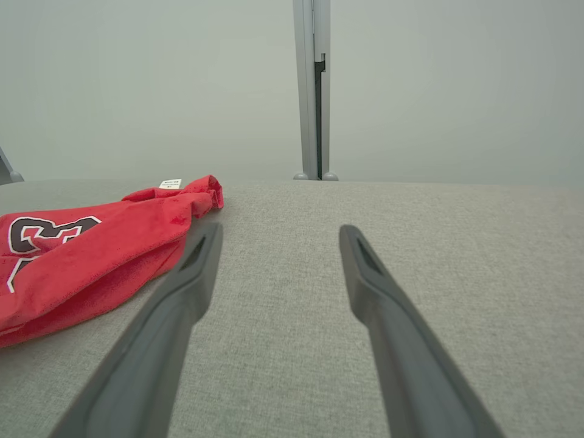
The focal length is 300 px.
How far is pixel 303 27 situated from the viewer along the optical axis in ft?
1.819

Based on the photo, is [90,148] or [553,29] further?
[90,148]

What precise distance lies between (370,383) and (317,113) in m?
0.576

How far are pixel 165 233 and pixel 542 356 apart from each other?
28.0 cm

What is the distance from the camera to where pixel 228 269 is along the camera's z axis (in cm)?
25.7

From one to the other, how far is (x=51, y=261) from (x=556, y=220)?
45.1cm

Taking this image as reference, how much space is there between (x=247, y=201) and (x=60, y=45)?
2.265 feet

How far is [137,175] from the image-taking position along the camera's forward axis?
82.2cm

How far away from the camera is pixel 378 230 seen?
29.6cm

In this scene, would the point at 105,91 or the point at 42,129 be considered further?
the point at 42,129

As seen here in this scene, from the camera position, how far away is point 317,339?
0.197 meters

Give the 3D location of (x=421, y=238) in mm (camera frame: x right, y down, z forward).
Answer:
(122, 19, 281)

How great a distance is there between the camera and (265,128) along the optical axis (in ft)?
2.207

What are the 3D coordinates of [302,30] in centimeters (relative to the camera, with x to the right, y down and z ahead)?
(2.0, -36.0, 55.7)

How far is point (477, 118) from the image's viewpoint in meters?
0.579

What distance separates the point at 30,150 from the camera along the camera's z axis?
0.857 metres

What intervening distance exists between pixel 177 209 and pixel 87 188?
293 mm

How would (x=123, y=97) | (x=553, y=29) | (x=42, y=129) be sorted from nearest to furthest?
1. (x=553, y=29)
2. (x=123, y=97)
3. (x=42, y=129)

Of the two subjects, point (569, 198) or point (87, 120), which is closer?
point (569, 198)

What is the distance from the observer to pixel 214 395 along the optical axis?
173 millimetres

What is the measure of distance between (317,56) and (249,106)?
0.578 ft

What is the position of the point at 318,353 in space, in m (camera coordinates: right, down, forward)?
(0.017, 0.086, 0.189)

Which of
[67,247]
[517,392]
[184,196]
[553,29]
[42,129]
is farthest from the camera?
[42,129]
